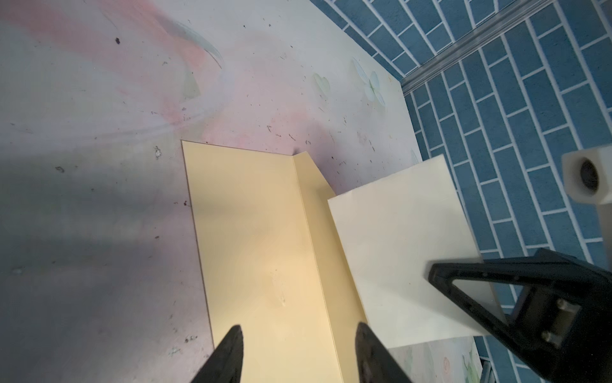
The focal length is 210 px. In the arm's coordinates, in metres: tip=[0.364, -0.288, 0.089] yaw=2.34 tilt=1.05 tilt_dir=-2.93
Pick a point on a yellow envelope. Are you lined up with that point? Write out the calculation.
Yellow envelope: at (279, 286)
Where the gripper would land if lowered vertically: (219, 321)
Error right in the image ≈ 0.049 m
Error up in the image ≈ 0.022 m
Image right, in the arm's axes = (cos(yaw), sin(yaw)) = (cos(2.34), sin(2.34)) = (-0.696, 0.718)
Image up, in the arm's axes = (-sin(yaw), cos(yaw)) = (-0.718, -0.696)
Move = error right * image right + error up * image up = 0.049 * (-0.696, 0.718) + 0.022 * (-0.718, -0.696) = (-0.050, 0.020) m
New position = tip + move = (0.364, -0.288) + (-0.050, 0.020) = (0.314, -0.268) m
Length of the move = sqrt((-0.050)^2 + 0.020^2) = 0.054 m
Lined up (within 0.02 m)? 0.054 >= 0.02, so no
